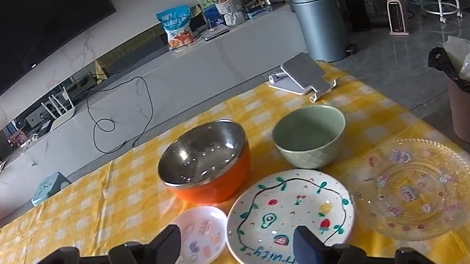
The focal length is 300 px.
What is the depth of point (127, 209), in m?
0.476
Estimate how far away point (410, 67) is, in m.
1.187
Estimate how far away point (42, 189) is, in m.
1.348
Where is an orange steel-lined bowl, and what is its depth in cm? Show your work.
Pixel: (206, 164)
Edges: (161, 179), (249, 150)
Apparent span = √((249 - 161)² + (179 - 150)²) = 93 px
Physical span ≈ 12.2 cm
Distance = focal length × physical span / apparent span = 300 × 12.2 / 93 = 39.4 cm
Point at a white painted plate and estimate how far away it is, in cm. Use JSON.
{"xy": [263, 218], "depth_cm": 34.4}
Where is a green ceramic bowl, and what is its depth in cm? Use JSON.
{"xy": [309, 134], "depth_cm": 40.3}
